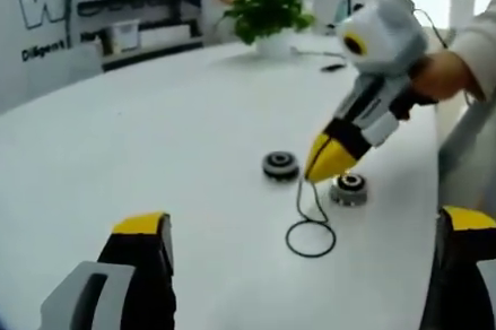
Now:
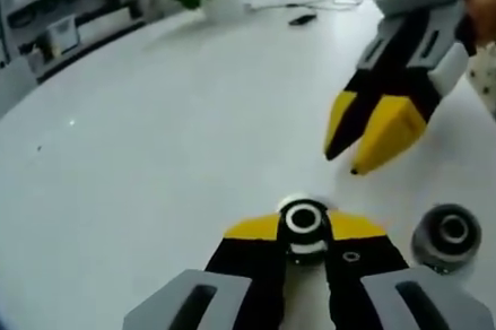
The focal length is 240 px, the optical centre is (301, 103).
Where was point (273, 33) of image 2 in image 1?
[307, 76]
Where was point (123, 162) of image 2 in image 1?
[190, 130]
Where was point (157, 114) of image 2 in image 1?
[215, 111]
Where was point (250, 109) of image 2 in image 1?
[274, 118]
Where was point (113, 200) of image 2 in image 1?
[181, 145]
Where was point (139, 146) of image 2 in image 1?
[202, 124]
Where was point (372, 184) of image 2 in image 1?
hidden
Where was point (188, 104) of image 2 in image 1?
[236, 109]
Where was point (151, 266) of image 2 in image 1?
[198, 172]
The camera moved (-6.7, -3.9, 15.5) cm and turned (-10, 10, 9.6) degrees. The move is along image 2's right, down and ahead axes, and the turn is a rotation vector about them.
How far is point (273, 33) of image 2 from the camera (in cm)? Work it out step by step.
Same point in image 1: (307, 76)
Lens distortion: small
Corrected for the turn = (307, 76) rotated by (10, -10, -9.6) degrees = (256, 35)
Parallax in x = 256 - 273 = -17 px
Pixels from centre = 256 - 301 = -45 px
Depth = (focal length * move right - pixels from centre * move ahead) / parallax = (240 * (-6.7) - (-45) * 15.5) / (-17) = (-1608 - (-697.5)) / (-17) = -910.5 / (-17) = 53.6 cm
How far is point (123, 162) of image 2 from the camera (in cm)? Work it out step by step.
Same point in image 1: (190, 130)
Lens distortion: too large to triangulate
Estimated depth: about 18.5 cm
